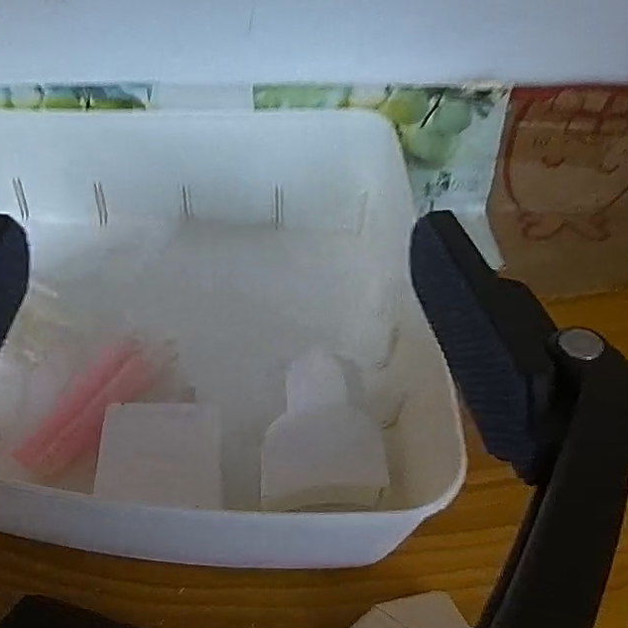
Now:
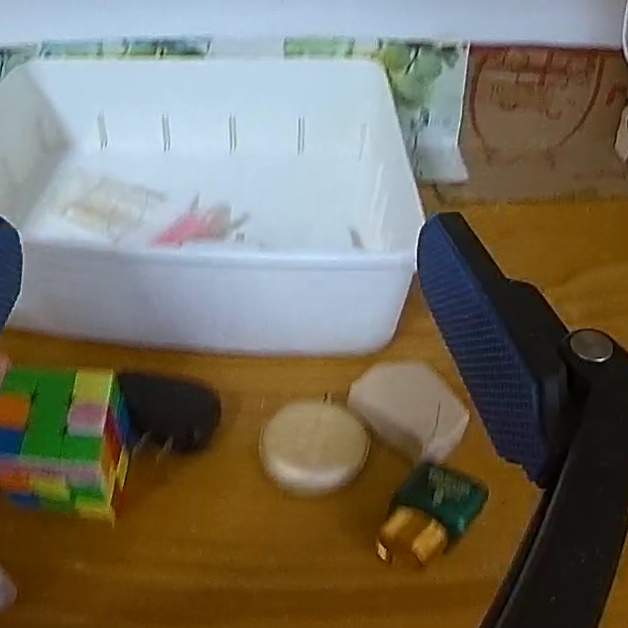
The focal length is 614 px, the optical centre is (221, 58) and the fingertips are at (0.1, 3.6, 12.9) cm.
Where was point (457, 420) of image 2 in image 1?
out of view
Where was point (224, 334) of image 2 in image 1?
[168, 534]
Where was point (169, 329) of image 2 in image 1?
[93, 522]
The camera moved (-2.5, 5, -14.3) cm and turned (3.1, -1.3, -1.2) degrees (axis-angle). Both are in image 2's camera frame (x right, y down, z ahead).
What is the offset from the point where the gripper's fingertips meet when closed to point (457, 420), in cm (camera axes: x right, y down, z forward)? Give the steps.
Match in image 1: out of view, so can't triangulate
Estimated depth ≈ 23.9 cm
Right of the camera ≈ 11.2 cm
Down from the camera ≈ 17.2 cm
Offset = (right, down, depth) - fingertips = (11.2, 17.2, 23.9) - (0.1, 3.6, 12.9) = (11.1, 13.6, 11.0) cm
Between the fingers? no
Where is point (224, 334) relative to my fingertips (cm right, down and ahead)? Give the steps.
Match in image 1: (168, 534)
Lens distortion: too large to triangulate
Estimated depth ≈ 31.4 cm
Right of the camera ≈ 0.2 cm
Down from the camera ≈ 15.2 cm
Offset = (right, down, depth) - fingertips = (0.2, 15.2, 31.4) - (0.1, 3.6, 12.9) = (0.1, 11.6, 18.5) cm
Between the fingers? no
